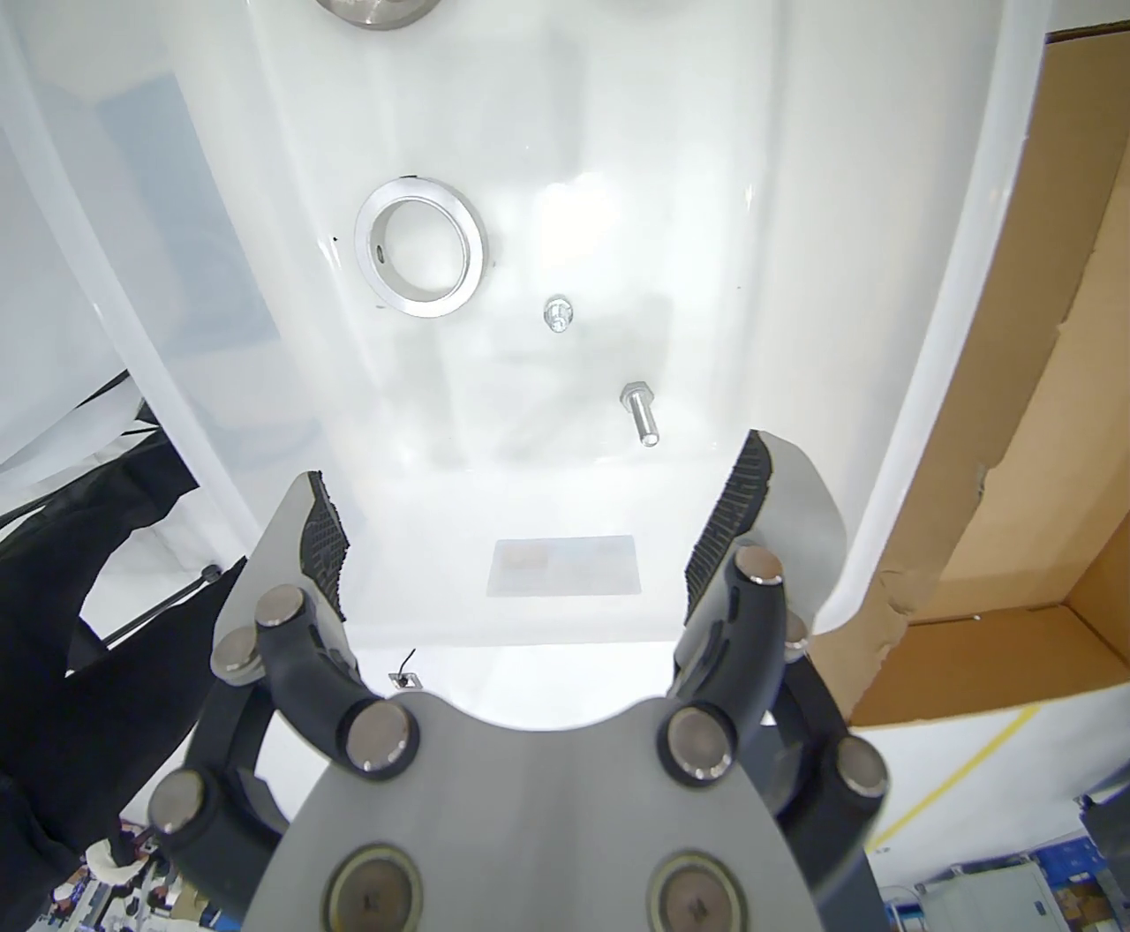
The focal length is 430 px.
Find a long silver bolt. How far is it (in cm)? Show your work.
Location: (637, 396)
Opposite edges: (629, 382), (658, 441)
Apparent size = √((658 − 629)² + (441 − 382)²) = 66 px
Physical size ≈ 3.0 cm
Distance = focal length × physical size ÷ apparent size = 430 × 3.0 ÷ 66 = 19.5 cm
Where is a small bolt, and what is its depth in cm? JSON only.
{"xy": [559, 311], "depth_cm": 18.1}
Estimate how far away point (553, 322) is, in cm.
18.4
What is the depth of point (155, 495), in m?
0.80
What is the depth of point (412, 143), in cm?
14.9
